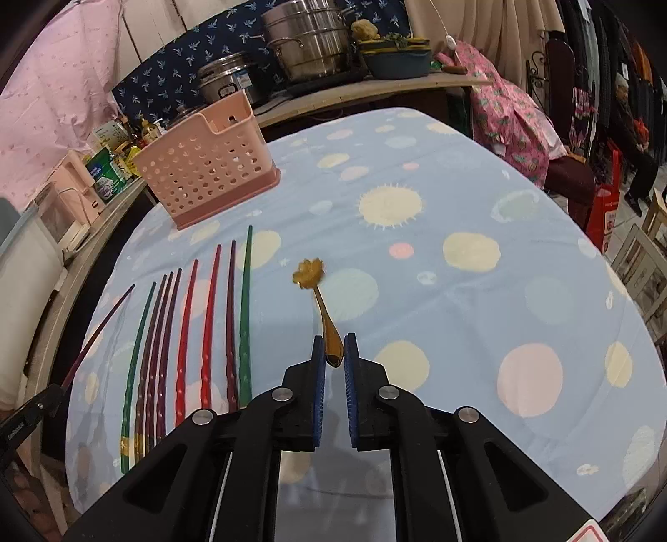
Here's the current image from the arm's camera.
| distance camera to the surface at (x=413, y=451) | 0.05 meters |
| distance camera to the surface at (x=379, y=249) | 0.21 meters |
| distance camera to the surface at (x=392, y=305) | 0.17 meters |
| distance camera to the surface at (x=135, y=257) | 0.36 meters |
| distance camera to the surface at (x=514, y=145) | 0.66 meters |
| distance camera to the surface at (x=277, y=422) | 0.07 meters |
